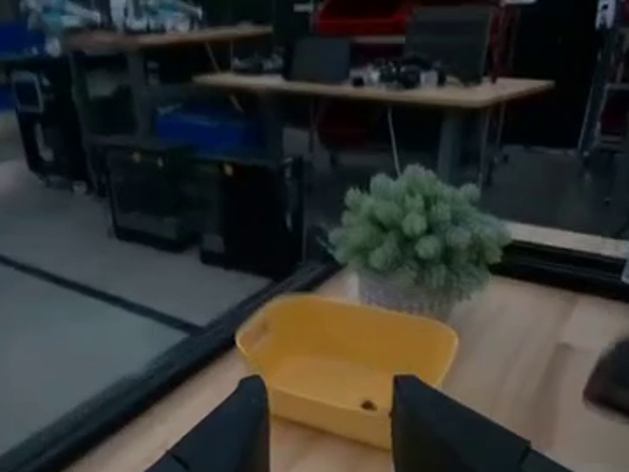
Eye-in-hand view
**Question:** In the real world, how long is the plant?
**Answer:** About 0.141 meters.

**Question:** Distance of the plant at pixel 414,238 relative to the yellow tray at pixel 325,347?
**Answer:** About 0.119 meters.

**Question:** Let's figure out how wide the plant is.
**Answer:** About 0.101 meters.

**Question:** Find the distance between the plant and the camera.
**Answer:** About 0.476 meters.

